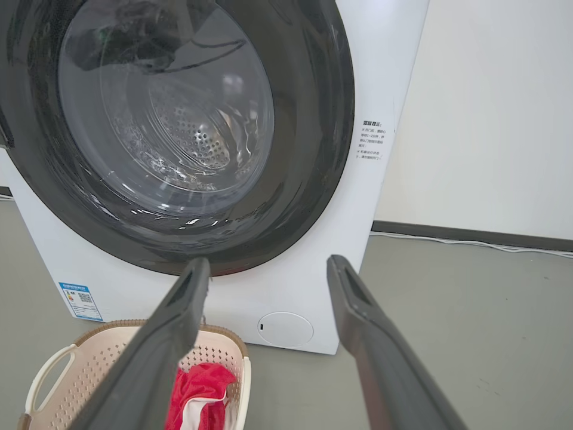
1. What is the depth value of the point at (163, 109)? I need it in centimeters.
39.4
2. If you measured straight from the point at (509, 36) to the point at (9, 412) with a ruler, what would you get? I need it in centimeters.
124.0
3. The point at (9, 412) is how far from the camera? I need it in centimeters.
46.9
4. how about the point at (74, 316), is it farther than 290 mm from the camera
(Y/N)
Y
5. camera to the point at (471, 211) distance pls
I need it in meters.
0.893
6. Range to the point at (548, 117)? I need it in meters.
0.721
